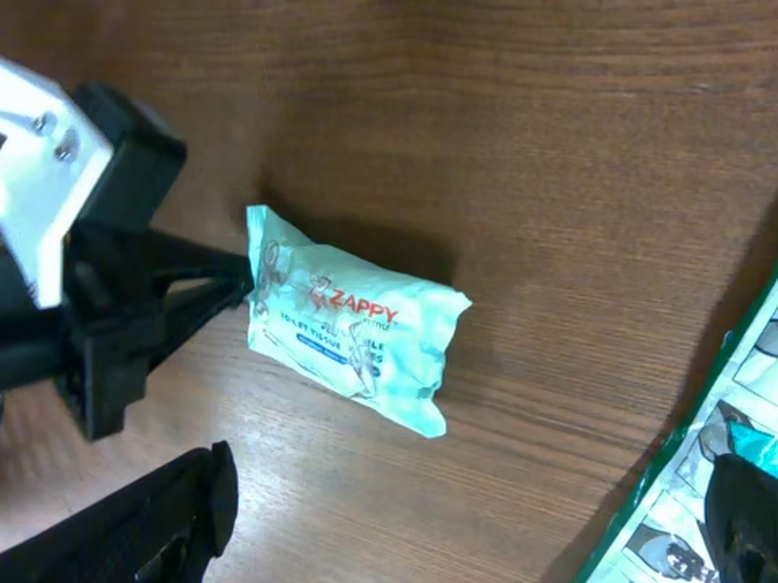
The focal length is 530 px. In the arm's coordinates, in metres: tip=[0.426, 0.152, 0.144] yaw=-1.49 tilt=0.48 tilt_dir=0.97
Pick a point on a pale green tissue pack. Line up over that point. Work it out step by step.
Pale green tissue pack: pixel (354, 321)
Where the gripper would land: (587, 327)
Offset right in the image: about -0.098 m
Offset up in the image: about 0.001 m
Image right, in the arm's axes = (cos(yaw), sin(yaw)) = (cos(-1.49), sin(-1.49)) = (0.081, -0.997)
Image up, in the arm's axes = (-sin(yaw), cos(yaw)) = (0.997, 0.081)
Move = offset right * image right + offset up * image up = -0.098 * (0.081, -0.997) + 0.001 * (0.997, 0.081) = (-0.007, 0.098) m
Target = tip + move = (0.426, 0.152) + (-0.007, 0.098) = (0.419, 0.250) m
Length of the move = sqrt((-0.007)^2 + 0.098^2) = 0.098 m
Lined up already (within 0.02 m)? 0.098 >= 0.02, so no
